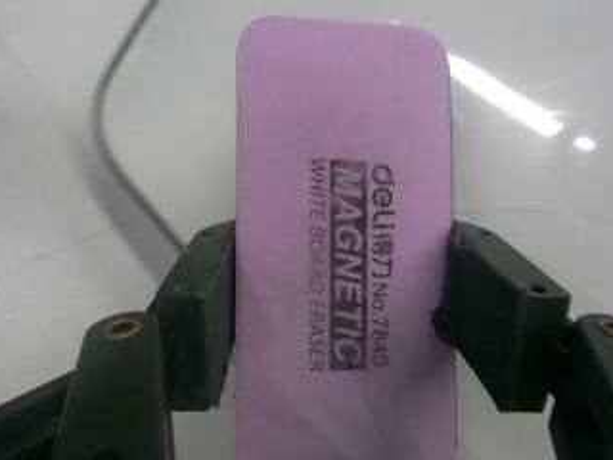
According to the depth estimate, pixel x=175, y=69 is 6.4 inches from the camera.
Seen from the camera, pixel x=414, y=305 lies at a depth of 3.6 inches.
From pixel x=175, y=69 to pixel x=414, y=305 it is 5.2 inches.
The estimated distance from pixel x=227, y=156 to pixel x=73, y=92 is 5.7 inches.
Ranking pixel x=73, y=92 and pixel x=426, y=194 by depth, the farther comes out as pixel x=73, y=92.
